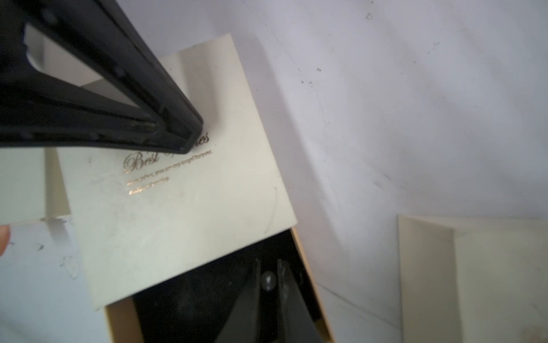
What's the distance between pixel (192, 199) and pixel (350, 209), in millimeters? I'd say 92 mm.
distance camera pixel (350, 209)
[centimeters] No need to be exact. Close to 12 cm.
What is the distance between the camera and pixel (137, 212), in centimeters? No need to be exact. Roughly 8 cm.
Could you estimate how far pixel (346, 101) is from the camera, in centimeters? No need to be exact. Looks like 13 cm.
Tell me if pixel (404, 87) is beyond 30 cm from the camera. no
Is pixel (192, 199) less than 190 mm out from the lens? yes
